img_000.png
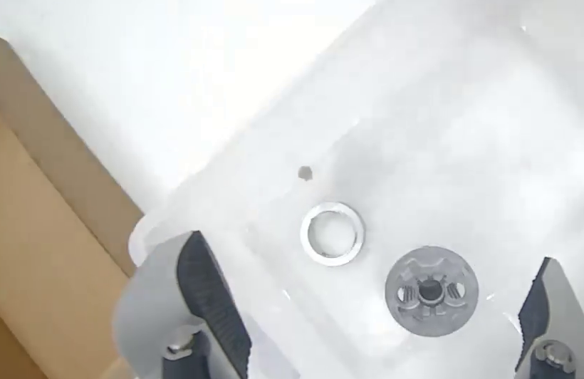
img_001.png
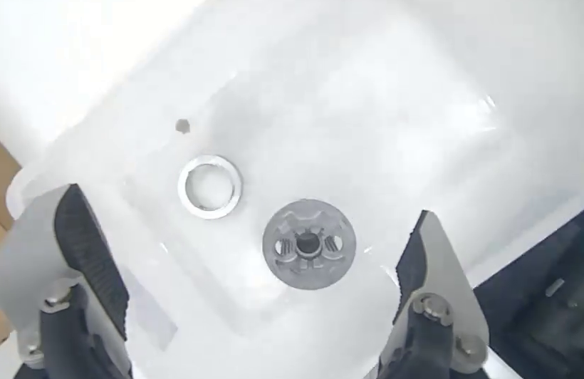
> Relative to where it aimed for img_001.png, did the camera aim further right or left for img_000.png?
left
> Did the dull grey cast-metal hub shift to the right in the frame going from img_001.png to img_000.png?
yes
